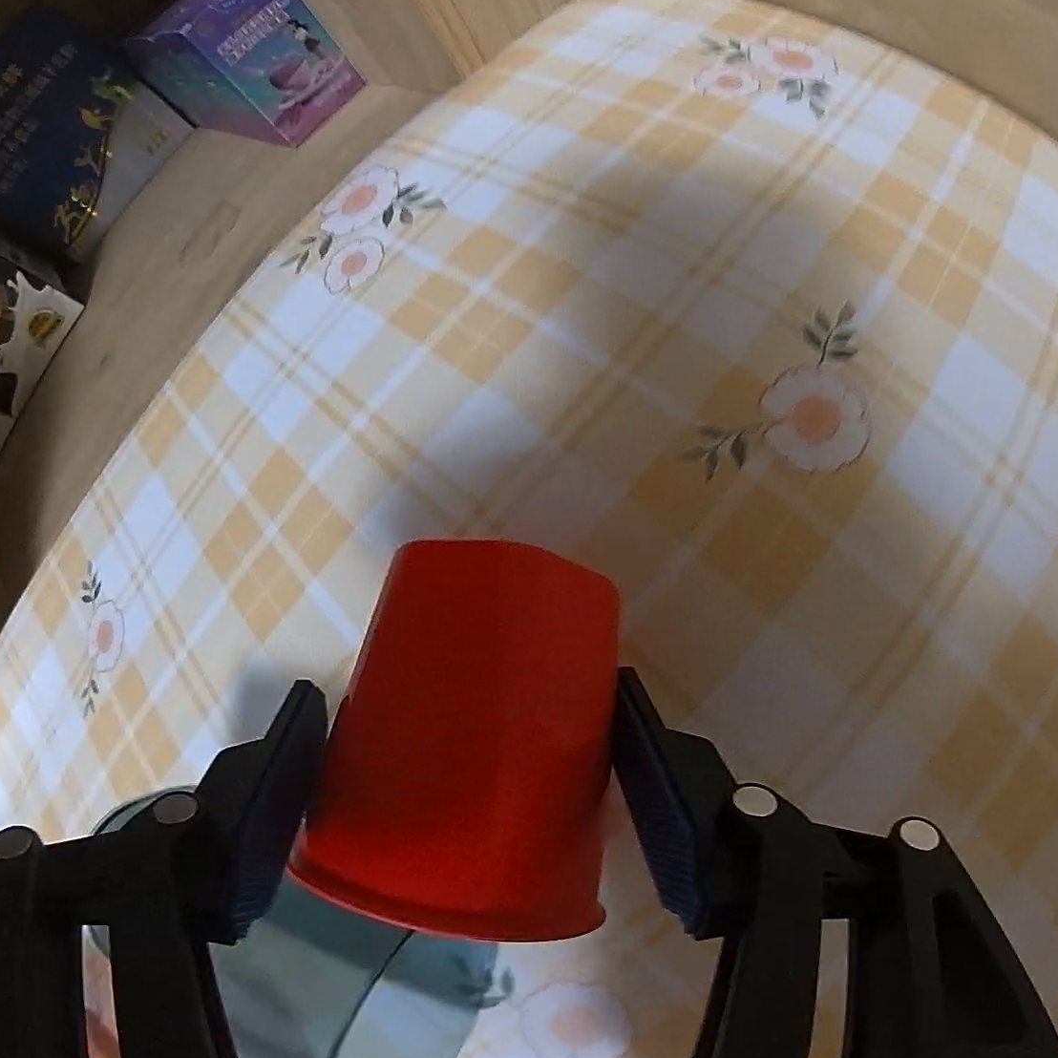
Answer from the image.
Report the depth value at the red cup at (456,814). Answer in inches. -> About 3.3 inches
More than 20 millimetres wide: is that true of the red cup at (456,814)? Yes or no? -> Yes
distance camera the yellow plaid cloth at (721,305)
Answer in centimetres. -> About 13.6 centimetres
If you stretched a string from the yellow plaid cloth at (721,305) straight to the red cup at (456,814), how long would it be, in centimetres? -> About 13.6 centimetres
